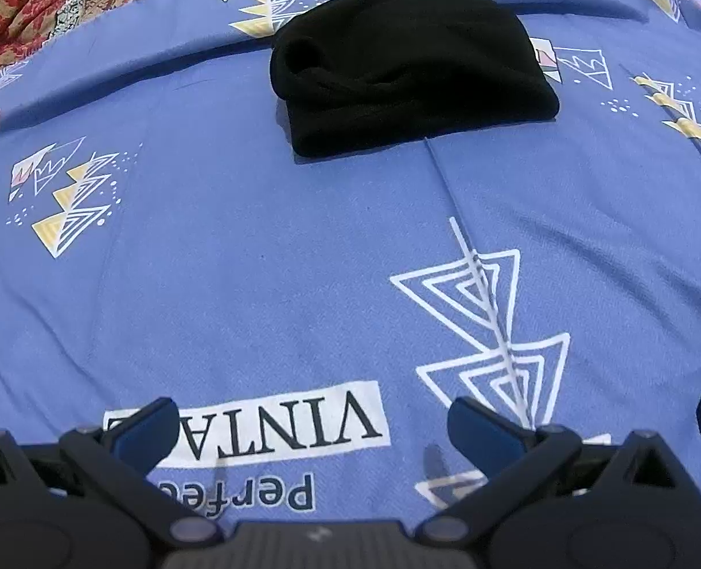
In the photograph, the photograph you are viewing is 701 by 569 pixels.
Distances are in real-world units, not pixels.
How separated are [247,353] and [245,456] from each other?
2.29 inches

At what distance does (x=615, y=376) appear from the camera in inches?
7.38

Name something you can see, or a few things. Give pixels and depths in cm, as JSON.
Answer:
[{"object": "black pants", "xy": [409, 66], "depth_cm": 27.0}, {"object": "blue bedsheet", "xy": [251, 264], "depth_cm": 26.5}]

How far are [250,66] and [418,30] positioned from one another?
0.21 metres

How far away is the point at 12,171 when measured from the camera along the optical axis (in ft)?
1.34

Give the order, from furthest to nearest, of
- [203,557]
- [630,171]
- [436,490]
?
[630,171]
[436,490]
[203,557]

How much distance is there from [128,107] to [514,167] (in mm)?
418

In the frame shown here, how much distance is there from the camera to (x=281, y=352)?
228 millimetres

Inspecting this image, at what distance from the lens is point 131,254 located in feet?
0.93

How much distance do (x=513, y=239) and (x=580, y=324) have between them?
6.6 cm

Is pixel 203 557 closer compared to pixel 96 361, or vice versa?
pixel 203 557

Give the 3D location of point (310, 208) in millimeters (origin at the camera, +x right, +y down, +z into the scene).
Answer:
(-27, -52, 287)

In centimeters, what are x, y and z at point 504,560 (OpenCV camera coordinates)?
(2.2, 3.8, 4.8)

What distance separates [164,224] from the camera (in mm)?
295

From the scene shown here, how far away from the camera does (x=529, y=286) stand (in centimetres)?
22.5

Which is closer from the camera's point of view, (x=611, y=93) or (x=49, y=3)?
(x=611, y=93)

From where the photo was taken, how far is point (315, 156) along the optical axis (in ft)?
1.03

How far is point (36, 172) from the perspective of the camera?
385mm
